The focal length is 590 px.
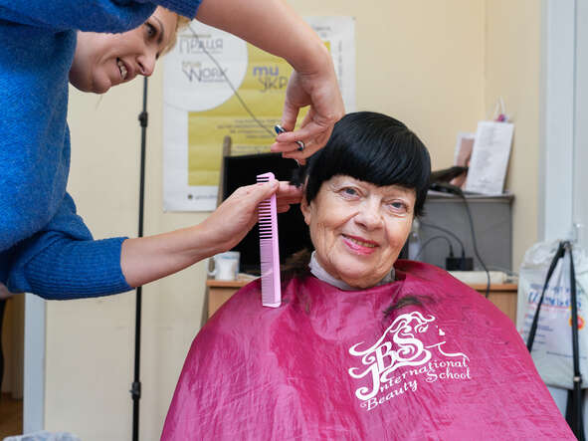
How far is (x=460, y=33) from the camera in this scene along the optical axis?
108 inches

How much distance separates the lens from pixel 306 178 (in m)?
1.37

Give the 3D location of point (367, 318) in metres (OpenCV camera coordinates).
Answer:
(0.16, 0.21, 1.26)

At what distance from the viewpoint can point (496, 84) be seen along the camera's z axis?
8.35 feet

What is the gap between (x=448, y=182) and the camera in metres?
2.47

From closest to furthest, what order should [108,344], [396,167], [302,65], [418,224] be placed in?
[302,65] < [396,167] < [418,224] < [108,344]

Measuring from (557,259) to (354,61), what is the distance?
1.37 m

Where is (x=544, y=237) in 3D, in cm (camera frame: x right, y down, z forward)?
(85, 6, 200)

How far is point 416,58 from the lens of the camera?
9.00ft

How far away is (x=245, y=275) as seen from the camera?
2180 millimetres

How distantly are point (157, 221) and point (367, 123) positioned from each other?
1656 mm

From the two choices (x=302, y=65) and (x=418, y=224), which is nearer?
(x=302, y=65)

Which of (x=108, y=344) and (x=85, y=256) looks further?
(x=108, y=344)

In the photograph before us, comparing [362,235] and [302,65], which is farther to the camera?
[362,235]

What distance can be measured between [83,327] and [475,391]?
2105mm

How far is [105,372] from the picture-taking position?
2.70m

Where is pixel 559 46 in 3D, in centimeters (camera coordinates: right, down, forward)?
(89, -58, 197)

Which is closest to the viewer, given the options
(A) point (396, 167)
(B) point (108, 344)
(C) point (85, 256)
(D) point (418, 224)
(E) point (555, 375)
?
(C) point (85, 256)

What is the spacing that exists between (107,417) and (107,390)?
0.12 m

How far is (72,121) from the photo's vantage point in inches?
107

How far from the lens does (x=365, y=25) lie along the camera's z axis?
9.04 ft

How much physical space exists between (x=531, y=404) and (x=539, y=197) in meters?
1.13

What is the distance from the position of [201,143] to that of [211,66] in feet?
1.20
